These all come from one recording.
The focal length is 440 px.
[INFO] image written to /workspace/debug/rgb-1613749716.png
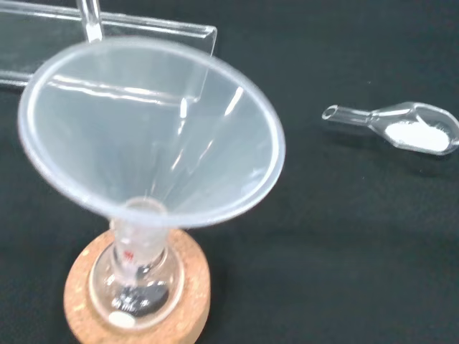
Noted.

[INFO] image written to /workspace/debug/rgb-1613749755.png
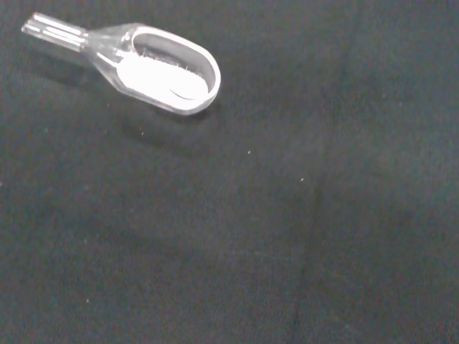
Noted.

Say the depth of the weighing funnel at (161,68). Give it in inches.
8.8 inches
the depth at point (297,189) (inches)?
8.4 inches
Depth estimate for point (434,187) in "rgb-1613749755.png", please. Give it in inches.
8.8 inches
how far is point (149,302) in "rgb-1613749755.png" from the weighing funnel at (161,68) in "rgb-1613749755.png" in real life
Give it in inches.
4.5 inches
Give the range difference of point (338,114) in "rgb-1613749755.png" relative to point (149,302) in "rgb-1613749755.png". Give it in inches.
2.1 inches
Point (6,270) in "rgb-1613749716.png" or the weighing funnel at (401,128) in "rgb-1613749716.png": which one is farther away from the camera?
the weighing funnel at (401,128) in "rgb-1613749716.png"
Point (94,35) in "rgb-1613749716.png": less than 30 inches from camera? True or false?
true
